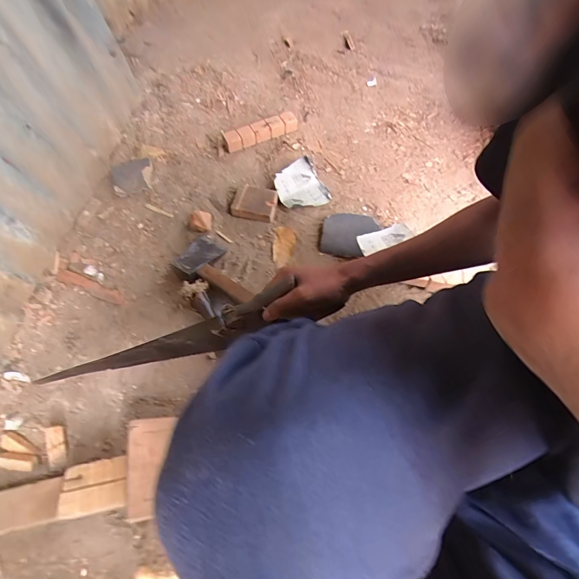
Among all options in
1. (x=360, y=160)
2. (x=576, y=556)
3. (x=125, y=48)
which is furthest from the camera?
(x=125, y=48)

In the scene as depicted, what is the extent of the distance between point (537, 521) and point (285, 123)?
869 mm

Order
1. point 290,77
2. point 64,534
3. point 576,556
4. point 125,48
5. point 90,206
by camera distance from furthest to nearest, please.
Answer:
point 125,48 > point 290,77 > point 90,206 > point 64,534 > point 576,556

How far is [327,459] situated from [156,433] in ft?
1.490

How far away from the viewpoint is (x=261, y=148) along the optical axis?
2.802 feet

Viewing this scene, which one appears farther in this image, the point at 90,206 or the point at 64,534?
the point at 90,206

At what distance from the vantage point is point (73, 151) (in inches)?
28.60

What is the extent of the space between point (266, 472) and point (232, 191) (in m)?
0.771

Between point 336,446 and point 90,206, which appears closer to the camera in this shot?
point 336,446

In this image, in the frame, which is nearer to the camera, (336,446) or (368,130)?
(336,446)

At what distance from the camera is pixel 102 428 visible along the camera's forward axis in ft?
1.970

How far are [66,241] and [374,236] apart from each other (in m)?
0.639

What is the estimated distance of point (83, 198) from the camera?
29.57 inches

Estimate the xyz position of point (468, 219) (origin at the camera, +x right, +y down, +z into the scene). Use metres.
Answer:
(0.219, -0.086, 0.423)

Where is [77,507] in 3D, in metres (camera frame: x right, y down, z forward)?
(-0.291, 0.300, 0.477)

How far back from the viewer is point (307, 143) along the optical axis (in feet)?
2.822

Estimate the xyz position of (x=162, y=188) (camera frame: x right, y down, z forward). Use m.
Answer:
(-0.294, -0.235, 0.805)

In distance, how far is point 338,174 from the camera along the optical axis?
2.707ft

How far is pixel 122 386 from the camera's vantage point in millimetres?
628

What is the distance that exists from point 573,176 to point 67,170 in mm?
851

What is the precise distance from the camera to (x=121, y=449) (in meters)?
0.592

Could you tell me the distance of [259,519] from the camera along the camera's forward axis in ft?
0.378

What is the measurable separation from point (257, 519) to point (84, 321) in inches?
26.76
